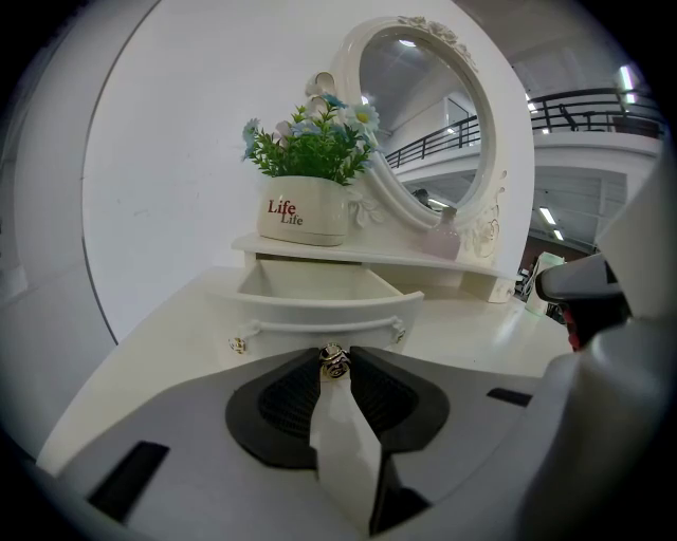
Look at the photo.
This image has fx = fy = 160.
Query: Camera-to-small metal knob near (334, 364) range, in cm?
Result: 9.7
Query: depth of the surface at (330, 202)
Use cm.
Result: 17.3
Query: Please tell me the depth of the surface at (400, 279) as seen from the camera. Use cm.
Result: 35.0
Query: Need the closer of the surface at (374, 191) and the surface at (295, 354) to the camera.
Result: surface at (295, 354)
Query: Estimate depth: the surface at (213, 197). Use cm.
Result: 25.9
